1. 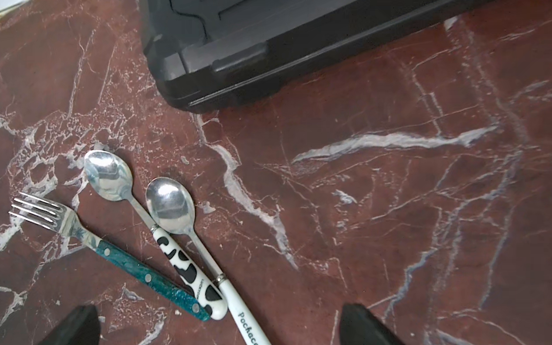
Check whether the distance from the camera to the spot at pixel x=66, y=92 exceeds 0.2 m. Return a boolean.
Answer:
true
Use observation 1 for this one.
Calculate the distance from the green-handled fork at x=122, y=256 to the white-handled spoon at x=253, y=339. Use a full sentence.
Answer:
Taking depth into account, the green-handled fork at x=122, y=256 and the white-handled spoon at x=253, y=339 are 0.124 m apart.
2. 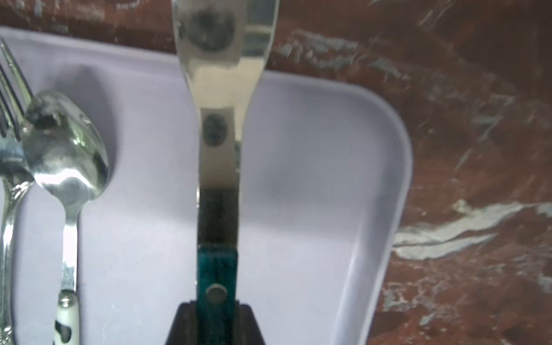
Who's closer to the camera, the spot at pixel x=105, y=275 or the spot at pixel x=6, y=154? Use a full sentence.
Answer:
Of the spot at pixel x=105, y=275 and the spot at pixel x=6, y=154, the camera is closer to the spot at pixel x=6, y=154.
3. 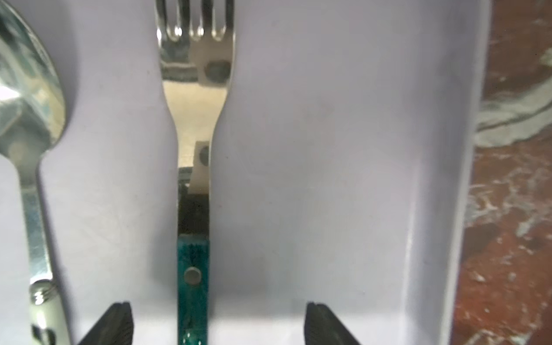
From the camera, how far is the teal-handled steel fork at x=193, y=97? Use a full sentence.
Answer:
The distance from the camera to the teal-handled steel fork at x=193, y=97 comes out to 0.095 m.
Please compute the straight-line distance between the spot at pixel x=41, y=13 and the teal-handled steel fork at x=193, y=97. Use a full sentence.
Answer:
The distance of the spot at pixel x=41, y=13 from the teal-handled steel fork at x=193, y=97 is about 0.056 m.
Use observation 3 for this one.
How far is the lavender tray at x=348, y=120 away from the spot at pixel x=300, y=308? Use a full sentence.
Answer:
The lavender tray at x=348, y=120 and the spot at pixel x=300, y=308 are 0.071 m apart.
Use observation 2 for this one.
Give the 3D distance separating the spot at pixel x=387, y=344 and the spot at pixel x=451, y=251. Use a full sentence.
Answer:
The spot at pixel x=387, y=344 and the spot at pixel x=451, y=251 sit about 0.057 m from each other.
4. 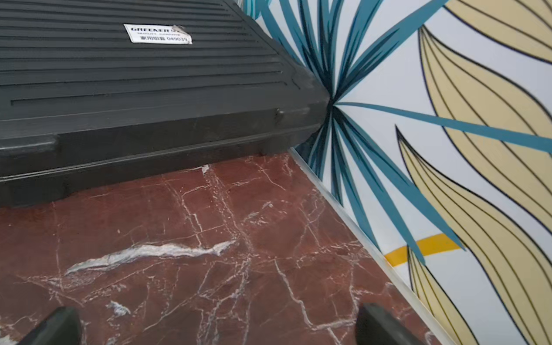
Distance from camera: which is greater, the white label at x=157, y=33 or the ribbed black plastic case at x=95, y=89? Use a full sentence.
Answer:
Measured from the camera, the farther of the white label at x=157, y=33 and the ribbed black plastic case at x=95, y=89 is the white label.
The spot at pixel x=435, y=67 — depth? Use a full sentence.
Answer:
From the lens, the spot at pixel x=435, y=67 is about 0.296 m away.
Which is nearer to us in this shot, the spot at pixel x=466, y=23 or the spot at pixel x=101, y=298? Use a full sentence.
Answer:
Of the two, the spot at pixel x=466, y=23 and the spot at pixel x=101, y=298, the one nearest the camera is the spot at pixel x=101, y=298.
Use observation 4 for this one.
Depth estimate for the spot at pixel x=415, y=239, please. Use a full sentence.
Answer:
The spot at pixel x=415, y=239 is at a depth of 0.346 m.
